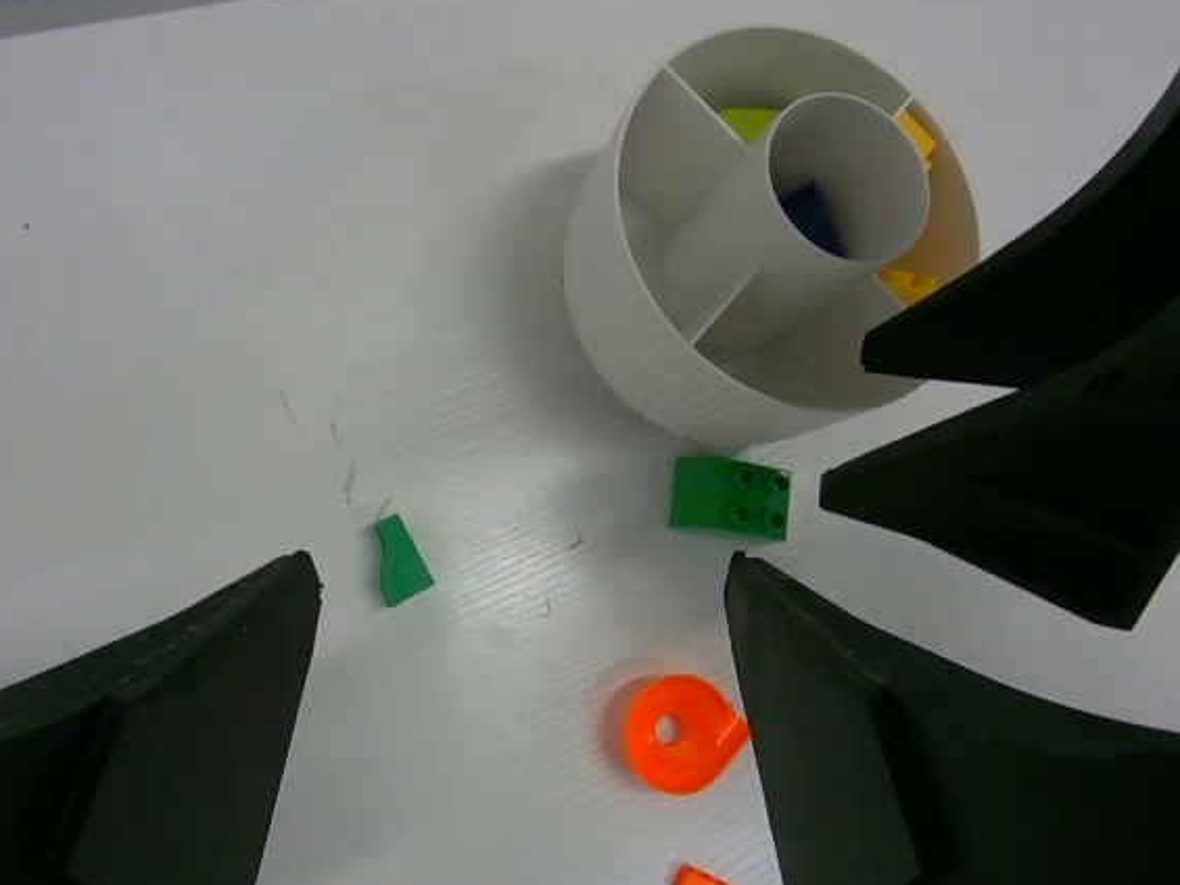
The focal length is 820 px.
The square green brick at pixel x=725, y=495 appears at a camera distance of three hundred forty-nine millimetres.
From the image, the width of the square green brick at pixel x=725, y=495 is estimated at thirty-two millimetres.
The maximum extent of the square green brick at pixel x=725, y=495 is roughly fifty millimetres.
